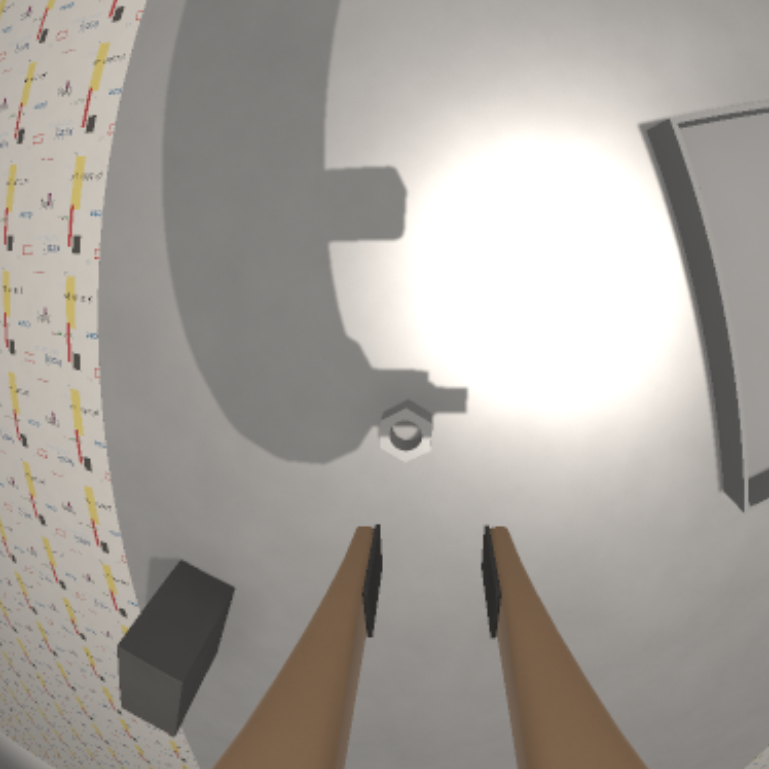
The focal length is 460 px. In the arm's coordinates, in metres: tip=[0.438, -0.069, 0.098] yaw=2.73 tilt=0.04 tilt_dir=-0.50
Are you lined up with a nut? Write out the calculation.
Nut: pixel (401, 445)
Spot straight below the gripper: (441, 406)
Gap right in the image ≈ -0.020 m
Gap up in the image ≈ -0.020 m
Image right, in the arm's axes = (cos(yaw), sin(yaw)) = (cos(2.73), sin(2.73)) = (-0.916, 0.400)
Image up, in the arm's axes = (-sin(yaw), cos(yaw)) = (-0.400, -0.916)
Move = gap right × image right + gap up × image up = -0.020 × (-0.916, 0.400) + (-0.020) × (-0.400, -0.916) = (0.026, 0.010) m
New position = tip + move = (0.438, -0.069) + (0.026, 0.010) = (0.464, -0.059) m
Length of the move = √(0.026² + 0.010²) = 0.028 m
Lined up (within 0.02 m)? 0.028 ≥ 0.02, so no
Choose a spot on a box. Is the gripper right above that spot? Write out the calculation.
Box: pixel (173, 646)
Spot straight below the gripper: (441, 406)
Gap right in the image ≈ -0.157 m
Gap up in the image ≈ -0.134 m
Image right, in the arm's axes = (cos(yaw), sin(yaw)) = (cos(2.73), sin(2.73)) = (-0.916, 0.400)
Image up, in the arm's axes = (-sin(yaw), cos(yaw)) = (-0.400, -0.916)
Move = gap right × image right + gap up × image up = -0.157 × (-0.916, 0.400) + (-0.134) × (-0.400, -0.916) = (0.197, 0.060) m
New position = tip + move = (0.438, -0.069) + (0.197, 0.060) = (0.635, -0.009) m
Length of the move = √(0.197² + 0.060²) = 0.206 m
Lined up (within 0.02 m)? 0.206 ≥ 0.02, so no
